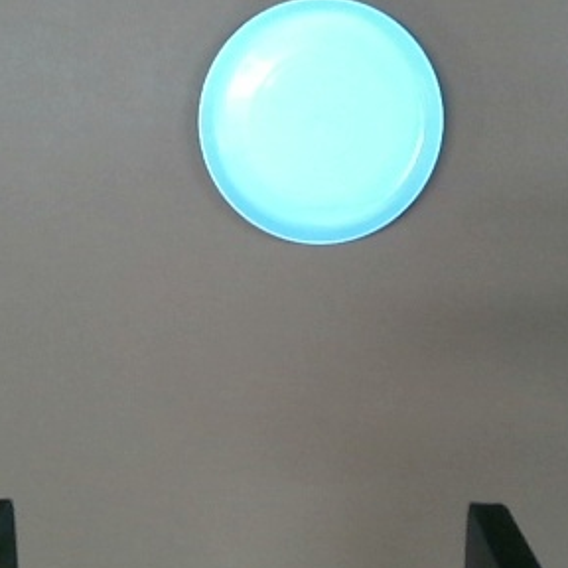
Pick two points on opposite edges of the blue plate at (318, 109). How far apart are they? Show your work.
Actual span ≈ 18.5 cm
Opposite edges: (200, 120), (442, 120)
Span in pixels = 442 - 200 = 242 px
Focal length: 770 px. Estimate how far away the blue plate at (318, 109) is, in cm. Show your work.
Depth = focal length * actual span / span in pixels = 770 * 18.5 / 242 = 58.9 cm
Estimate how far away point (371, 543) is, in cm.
65.7
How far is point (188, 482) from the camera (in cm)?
66.0
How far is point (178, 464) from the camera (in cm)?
65.8
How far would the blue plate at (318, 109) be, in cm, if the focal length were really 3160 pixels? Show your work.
Depth = focal length * actual span / span in pixels = 3160 * 18.5 / 242 = 241.6 cm
